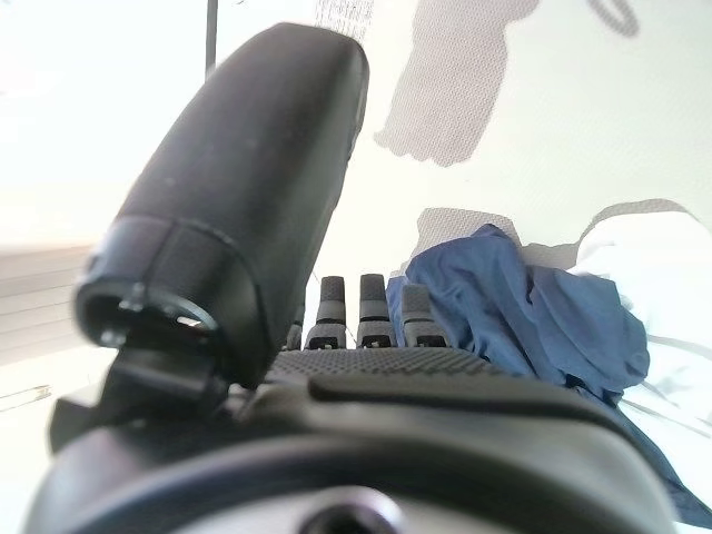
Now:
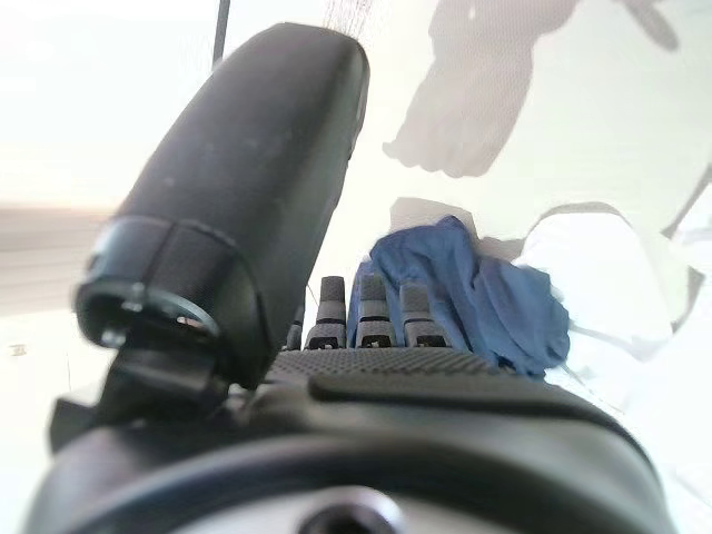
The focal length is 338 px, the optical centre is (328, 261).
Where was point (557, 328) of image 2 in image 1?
[634, 342]
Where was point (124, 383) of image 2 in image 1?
on the gripper
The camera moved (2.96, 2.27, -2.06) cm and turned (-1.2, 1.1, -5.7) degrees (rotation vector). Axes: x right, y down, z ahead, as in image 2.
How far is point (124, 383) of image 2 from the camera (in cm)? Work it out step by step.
Match in image 1: it moves with the camera, so can't triangulate
Depth by eye: about 6.0 cm
